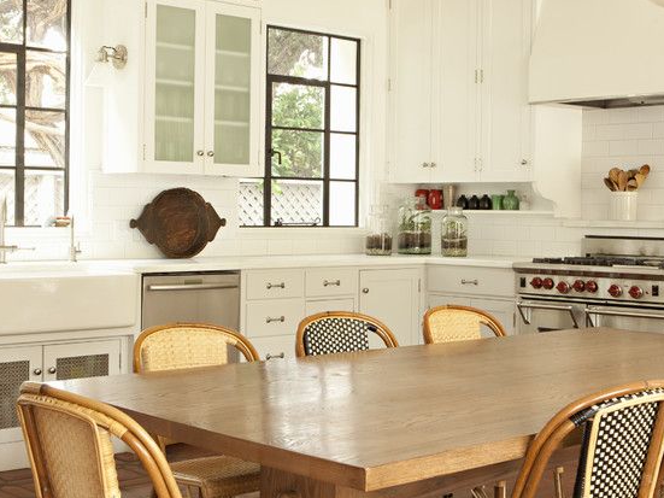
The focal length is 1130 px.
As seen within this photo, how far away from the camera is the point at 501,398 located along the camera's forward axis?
3118 millimetres

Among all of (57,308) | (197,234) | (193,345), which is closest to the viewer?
(193,345)

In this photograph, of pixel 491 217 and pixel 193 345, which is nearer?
pixel 193 345

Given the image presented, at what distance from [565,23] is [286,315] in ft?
8.04

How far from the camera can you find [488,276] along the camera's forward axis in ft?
22.9

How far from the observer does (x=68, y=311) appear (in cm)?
563

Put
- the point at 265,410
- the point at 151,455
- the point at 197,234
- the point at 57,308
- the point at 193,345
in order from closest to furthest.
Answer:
the point at 151,455, the point at 265,410, the point at 193,345, the point at 57,308, the point at 197,234

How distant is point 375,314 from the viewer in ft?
23.1

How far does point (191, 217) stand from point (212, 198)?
1.00 ft

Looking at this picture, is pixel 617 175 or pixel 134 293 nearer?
pixel 134 293

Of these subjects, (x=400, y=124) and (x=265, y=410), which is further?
(x=400, y=124)

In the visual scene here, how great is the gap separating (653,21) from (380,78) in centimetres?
221

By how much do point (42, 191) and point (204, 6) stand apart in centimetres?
141

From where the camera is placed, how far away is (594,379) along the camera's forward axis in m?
3.48

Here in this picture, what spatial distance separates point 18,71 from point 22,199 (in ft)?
2.34

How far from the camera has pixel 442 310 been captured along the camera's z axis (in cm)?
466

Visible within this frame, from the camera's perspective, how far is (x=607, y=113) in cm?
718

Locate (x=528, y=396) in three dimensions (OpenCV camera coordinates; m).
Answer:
(0.55, 0.41, 3.16)

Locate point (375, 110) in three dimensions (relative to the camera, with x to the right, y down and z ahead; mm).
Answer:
(308, -983, 8012)

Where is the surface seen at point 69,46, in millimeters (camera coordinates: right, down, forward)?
(-1509, -1165, 6555)

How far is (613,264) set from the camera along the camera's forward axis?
6.59 metres

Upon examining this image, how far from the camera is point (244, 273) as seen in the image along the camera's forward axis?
641 cm

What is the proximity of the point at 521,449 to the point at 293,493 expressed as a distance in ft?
1.75
